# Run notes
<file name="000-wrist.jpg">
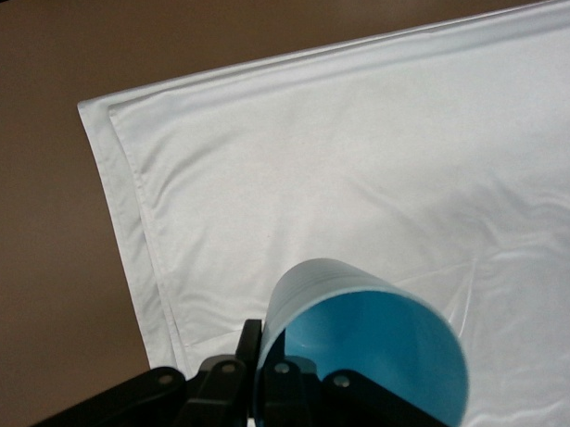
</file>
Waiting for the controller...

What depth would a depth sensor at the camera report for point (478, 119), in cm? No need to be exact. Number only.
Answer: 52
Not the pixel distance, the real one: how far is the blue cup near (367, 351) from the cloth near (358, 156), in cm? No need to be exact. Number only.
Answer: 36
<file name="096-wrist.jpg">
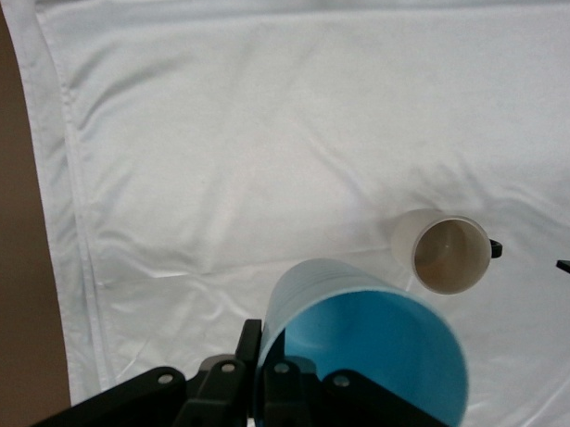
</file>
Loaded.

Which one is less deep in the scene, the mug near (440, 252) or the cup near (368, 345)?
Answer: cup
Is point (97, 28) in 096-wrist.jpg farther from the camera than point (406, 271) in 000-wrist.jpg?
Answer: no
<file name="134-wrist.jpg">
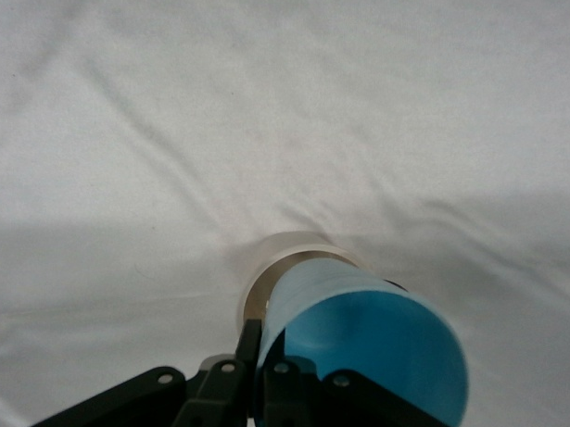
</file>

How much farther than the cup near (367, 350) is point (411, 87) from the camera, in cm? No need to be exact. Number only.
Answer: 11
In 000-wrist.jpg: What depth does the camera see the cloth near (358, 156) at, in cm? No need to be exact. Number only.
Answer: 51
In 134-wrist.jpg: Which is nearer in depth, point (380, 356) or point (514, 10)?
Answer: point (380, 356)
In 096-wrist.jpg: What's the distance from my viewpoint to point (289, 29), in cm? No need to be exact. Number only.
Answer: 44
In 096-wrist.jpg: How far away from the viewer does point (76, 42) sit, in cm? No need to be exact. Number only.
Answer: 43
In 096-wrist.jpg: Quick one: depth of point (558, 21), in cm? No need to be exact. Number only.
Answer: 45
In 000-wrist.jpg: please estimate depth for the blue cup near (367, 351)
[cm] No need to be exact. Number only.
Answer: 20
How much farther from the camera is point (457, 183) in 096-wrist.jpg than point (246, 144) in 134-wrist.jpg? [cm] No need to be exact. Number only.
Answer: 19
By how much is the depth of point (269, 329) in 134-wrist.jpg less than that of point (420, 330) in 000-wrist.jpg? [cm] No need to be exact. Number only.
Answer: 3
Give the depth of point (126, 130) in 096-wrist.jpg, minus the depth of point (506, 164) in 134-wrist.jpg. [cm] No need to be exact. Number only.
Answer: 14
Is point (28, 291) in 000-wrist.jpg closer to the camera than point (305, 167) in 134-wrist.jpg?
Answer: no
